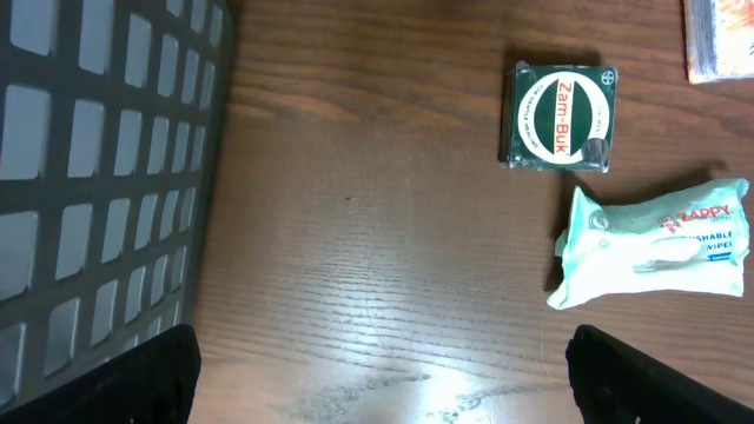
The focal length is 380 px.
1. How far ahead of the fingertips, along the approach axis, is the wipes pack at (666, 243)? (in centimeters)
It's 12.3 cm.
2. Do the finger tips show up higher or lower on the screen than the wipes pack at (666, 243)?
In the photo, the finger tips appear lower than the wipes pack at (666, 243).
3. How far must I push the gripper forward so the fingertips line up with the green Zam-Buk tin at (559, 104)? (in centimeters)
16.6 cm.
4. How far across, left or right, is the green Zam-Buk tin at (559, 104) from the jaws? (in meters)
Close to 0.109 m to the right.
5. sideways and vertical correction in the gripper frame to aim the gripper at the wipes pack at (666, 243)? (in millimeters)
Shift 170 mm to the right and 43 mm down.
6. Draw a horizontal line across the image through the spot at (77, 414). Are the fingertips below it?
No.
